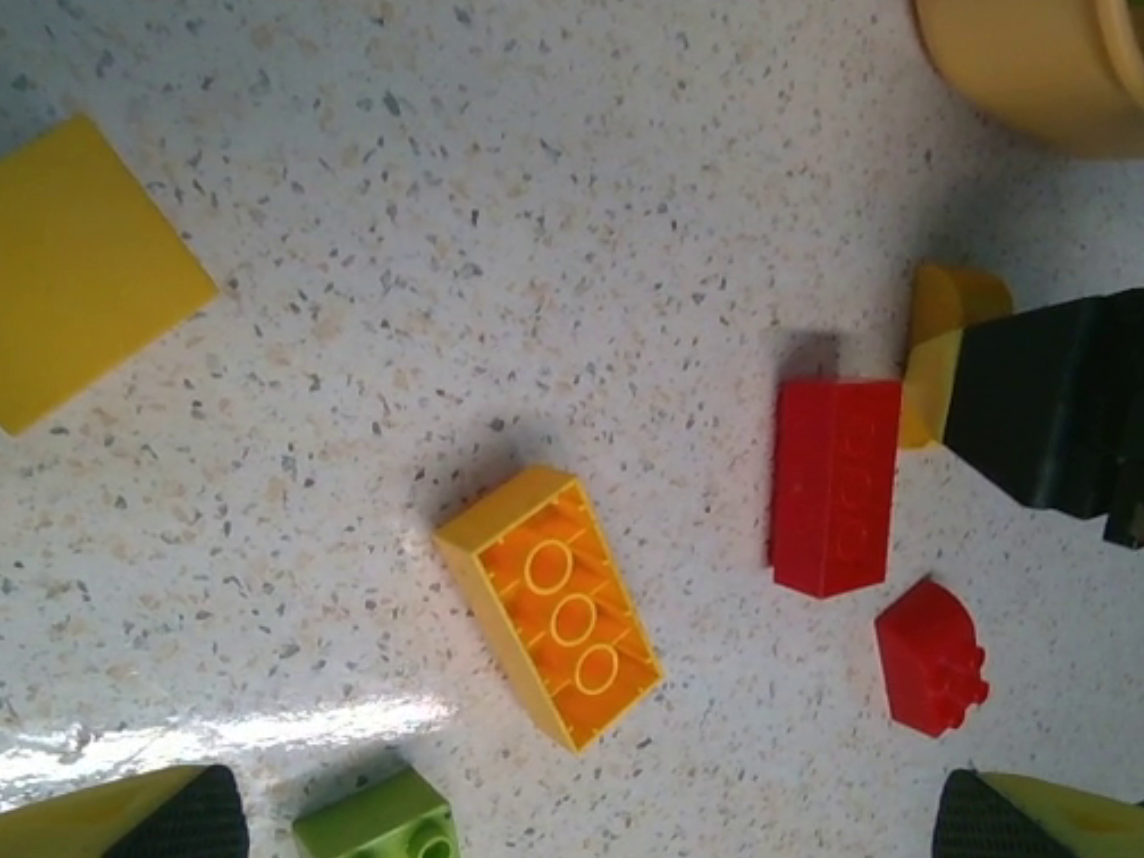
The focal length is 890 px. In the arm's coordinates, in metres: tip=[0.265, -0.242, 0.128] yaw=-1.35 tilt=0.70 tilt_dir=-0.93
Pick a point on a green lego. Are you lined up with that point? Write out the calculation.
Green lego: pixel (377, 854)
Spot straight below the gripper: (249, 564)
Gap right in the image ≈ 0.016 m
Gap up in the image ≈ -0.064 m
Image right, in the arm's axes = (cos(yaw), sin(yaw)) = (cos(-1.35), sin(-1.35)) = (0.219, -0.976)
Image up, in the arm's axes = (-sin(yaw), cos(yaw)) = (0.976, 0.219)
Move = gap right * image right + gap up * image up = 0.016 * (0.219, -0.976) + (-0.064) * (0.976, 0.219) = (-0.059, -0.030) m
Goal = tip + move = (0.265, -0.242) + (-0.059, -0.030) = (0.206, -0.272) m
Length of the move = sqrt((-0.059)^2 + (-0.030)^2) = 0.066 m
Lined up (within 0.02 m)? 0.066 >= 0.02, so no
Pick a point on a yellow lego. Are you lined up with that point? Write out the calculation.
Yellow lego: pixel (527, 554)
Spot straight below the gripper: (249, 564)
Gap right in the image ≈ 0.055 m
Gap up in the image ≈ -0.002 m
Image right, in the arm's axes = (cos(yaw), sin(yaw)) = (cos(-1.35), sin(-1.35)) = (0.219, -0.976)
Image up, in the arm's axes = (-sin(yaw), cos(yaw)) = (0.976, 0.219)
Move = gap right * image right + gap up * image up = 0.055 * (0.219, -0.976) + (-0.002) * (0.976, 0.219) = (0.010, -0.054) m
Goal = tip + move = (0.265, -0.242) + (0.010, -0.054) = (0.275, -0.296) m
Length of the move = sqrt(0.010^2 + (-0.054)^2) = 0.055 m
Lined up (within 0.02 m)? 0.055 >= 0.02, so no
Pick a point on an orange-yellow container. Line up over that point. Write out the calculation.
Orange-yellow container: pixel (1027, 26)
Spot straight below the gripper: (249, 564)
Gap right in the image ≈ 0.207 m
Gap up in the image ≈ 0.129 m
Image right, in the arm's axes = (cos(yaw), sin(yaw)) = (cos(-1.35), sin(-1.35)) = (0.219, -0.976)
Image up, in the arm's axes = (-sin(yaw), cos(yaw)) = (0.976, 0.219)
Move = gap right * image right + gap up * image up = 0.207 * (0.219, -0.976) + 0.129 * (0.976, 0.219) = (0.171, -0.174) m
Goal = tip + move = (0.265, -0.242) + (0.171, -0.174) = (0.436, -0.416) m
Length of the move = sqrt(0.171^2 + (-0.174)^2) = 0.244 m
Lined up already (within 0.02 m)? 0.244 >= 0.02, so no
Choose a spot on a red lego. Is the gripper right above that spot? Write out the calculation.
Red lego: pixel (836, 448)
Spot straight below the gripper: (249, 564)
Gap right in the image ≈ 0.160 m
Gap up in the image ≈ 0.012 m
Image right, in the arm's axes = (cos(yaw), sin(yaw)) = (cos(-1.35), sin(-1.35)) = (0.219, -0.976)
Image up, in the arm's axes = (-sin(yaw), cos(yaw)) = (0.976, 0.219)
Move = gap right * image right + gap up * image up = 0.160 * (0.219, -0.976) + 0.012 * (0.976, 0.219) = (0.047, -0.154) m
Goal = tip + move = (0.265, -0.242) + (0.047, -0.154) = (0.312, -0.396) m
Length of the move = sqrt(0.047^2 + (-0.154)^2) = 0.161 m
Lined up (within 0.02 m)? 0.161 >= 0.02, so no
